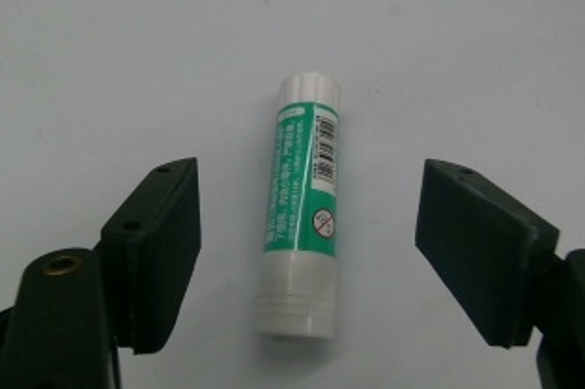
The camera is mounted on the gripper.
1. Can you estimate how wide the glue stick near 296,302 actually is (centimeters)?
2.3cm
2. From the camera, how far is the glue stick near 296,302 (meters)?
0.124m
